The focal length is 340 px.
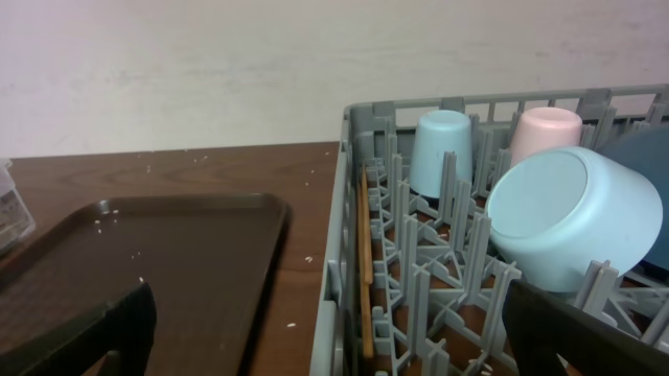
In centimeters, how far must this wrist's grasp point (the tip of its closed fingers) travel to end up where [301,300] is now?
23.0

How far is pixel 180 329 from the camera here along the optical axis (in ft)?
0.96

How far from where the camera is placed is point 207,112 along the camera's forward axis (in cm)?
61.8

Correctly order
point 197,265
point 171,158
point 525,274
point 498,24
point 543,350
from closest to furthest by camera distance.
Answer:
point 543,350, point 525,274, point 197,265, point 498,24, point 171,158

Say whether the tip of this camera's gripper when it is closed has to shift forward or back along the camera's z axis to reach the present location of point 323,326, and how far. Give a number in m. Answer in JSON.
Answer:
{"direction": "forward", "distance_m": 0.073}

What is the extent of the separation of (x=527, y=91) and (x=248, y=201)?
47.8 cm

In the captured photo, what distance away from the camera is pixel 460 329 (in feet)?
0.84

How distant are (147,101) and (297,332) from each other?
0.53 metres

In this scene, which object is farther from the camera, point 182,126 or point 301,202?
point 182,126

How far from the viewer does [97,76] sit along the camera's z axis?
1.977 ft

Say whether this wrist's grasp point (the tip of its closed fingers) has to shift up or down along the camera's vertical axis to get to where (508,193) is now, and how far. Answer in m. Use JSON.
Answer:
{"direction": "up", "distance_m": 0.029}

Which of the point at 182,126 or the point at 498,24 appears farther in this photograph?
the point at 182,126

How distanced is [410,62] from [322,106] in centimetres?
16.3

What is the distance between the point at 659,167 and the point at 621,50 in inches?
13.74

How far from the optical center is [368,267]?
305 millimetres

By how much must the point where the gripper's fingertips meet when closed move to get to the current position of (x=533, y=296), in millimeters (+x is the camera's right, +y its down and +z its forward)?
(50, -8, -12)

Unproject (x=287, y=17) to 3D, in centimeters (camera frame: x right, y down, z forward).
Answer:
(-6.8, -26.6, 52.9)

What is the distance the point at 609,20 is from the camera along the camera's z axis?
0.50m

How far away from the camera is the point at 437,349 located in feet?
0.52

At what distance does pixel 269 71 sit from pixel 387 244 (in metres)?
0.38

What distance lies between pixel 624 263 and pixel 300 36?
49.7cm

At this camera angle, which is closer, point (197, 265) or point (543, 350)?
point (543, 350)

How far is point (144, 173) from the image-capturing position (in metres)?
0.58

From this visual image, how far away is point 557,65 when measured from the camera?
0.53 meters

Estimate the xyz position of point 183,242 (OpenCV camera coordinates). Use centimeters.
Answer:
(-17.4, 6.6, 39.8)

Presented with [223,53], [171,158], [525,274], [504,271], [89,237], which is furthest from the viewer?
[171,158]

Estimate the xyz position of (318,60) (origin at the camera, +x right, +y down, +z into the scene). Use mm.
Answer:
(-21, -208, 558)
